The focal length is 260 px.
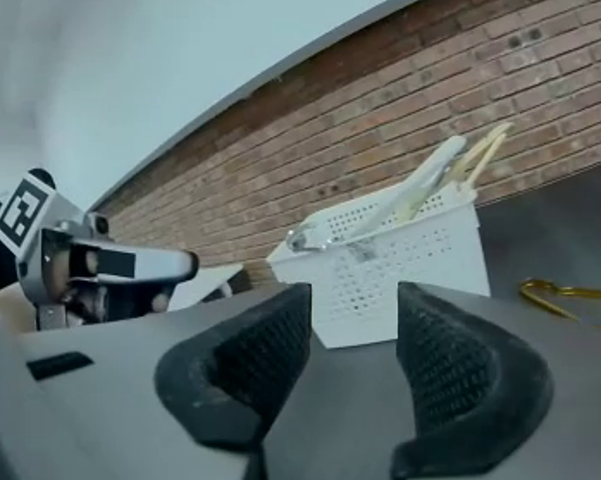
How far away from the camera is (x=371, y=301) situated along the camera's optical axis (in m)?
0.43

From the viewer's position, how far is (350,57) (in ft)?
2.26

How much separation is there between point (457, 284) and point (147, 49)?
1.47 m

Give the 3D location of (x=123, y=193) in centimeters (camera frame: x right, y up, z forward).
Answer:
(-133.3, 26.6, 182.1)

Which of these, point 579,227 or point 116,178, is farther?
point 116,178

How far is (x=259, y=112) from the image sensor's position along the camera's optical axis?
0.95 metres

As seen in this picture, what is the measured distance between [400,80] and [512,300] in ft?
2.19

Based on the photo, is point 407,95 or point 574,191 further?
point 407,95

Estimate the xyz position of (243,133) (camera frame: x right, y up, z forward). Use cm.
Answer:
(-25.0, 43.1, 103.1)

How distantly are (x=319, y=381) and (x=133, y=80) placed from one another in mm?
1479

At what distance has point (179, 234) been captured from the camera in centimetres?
157.6

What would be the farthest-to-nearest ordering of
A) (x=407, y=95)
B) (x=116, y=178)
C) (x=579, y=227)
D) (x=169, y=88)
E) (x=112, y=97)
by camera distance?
(x=116, y=178) > (x=112, y=97) > (x=169, y=88) > (x=407, y=95) > (x=579, y=227)

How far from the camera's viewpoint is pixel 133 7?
35.45 inches

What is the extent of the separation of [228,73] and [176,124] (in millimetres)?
378

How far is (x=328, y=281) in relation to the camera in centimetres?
43.4

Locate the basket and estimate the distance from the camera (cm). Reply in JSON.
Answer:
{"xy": [398, 245], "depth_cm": 36.3}

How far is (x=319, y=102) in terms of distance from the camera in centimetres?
81.2

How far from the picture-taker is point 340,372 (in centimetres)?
45.0
